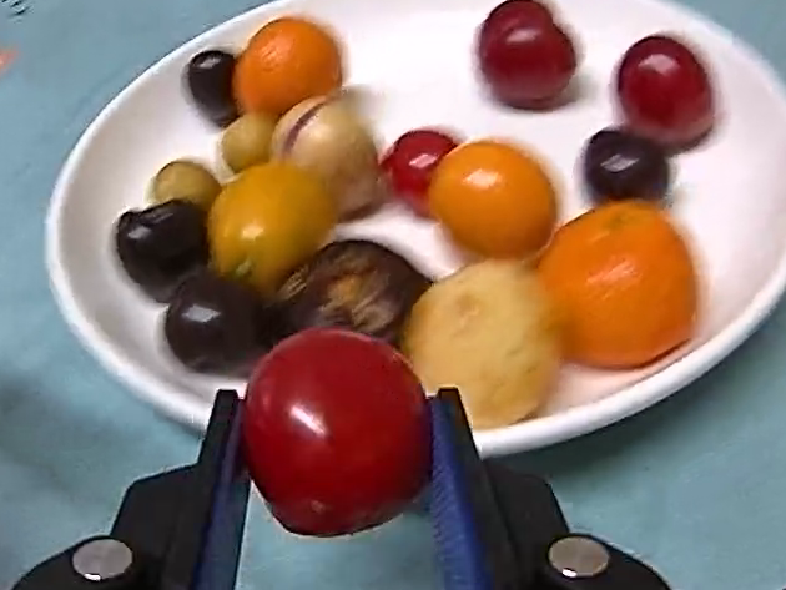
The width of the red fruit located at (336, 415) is 28 mm.
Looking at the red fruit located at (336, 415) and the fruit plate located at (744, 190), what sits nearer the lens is the red fruit.
